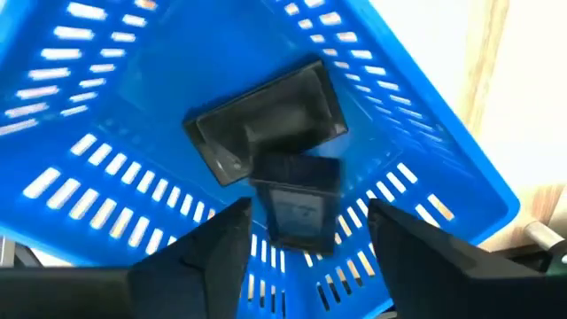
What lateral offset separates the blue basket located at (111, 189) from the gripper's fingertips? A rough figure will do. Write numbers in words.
left three inches
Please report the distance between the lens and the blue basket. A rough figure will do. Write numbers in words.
four inches
